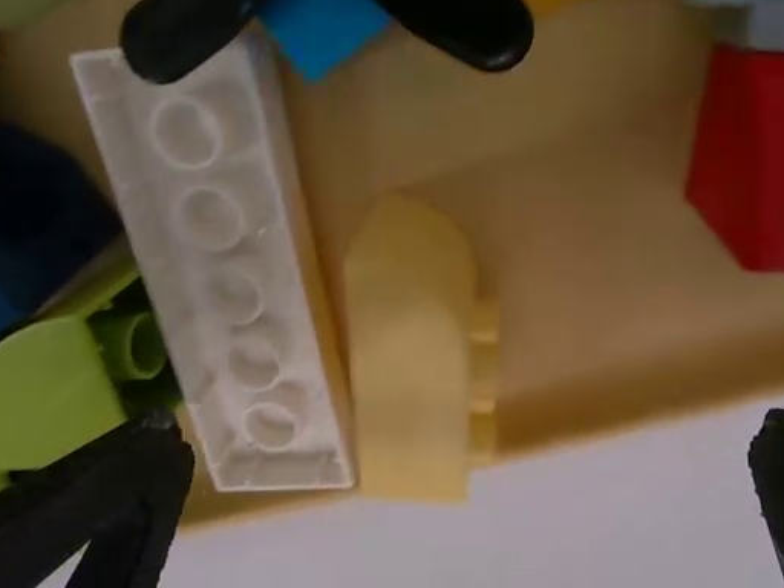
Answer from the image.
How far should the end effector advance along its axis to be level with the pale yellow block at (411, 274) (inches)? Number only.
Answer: 0.5
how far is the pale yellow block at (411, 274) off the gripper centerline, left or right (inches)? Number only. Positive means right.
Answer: -0.3
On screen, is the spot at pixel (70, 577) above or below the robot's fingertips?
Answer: below
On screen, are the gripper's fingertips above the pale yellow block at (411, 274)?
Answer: no
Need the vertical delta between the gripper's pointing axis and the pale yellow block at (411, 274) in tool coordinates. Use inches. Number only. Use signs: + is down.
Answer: -0.9
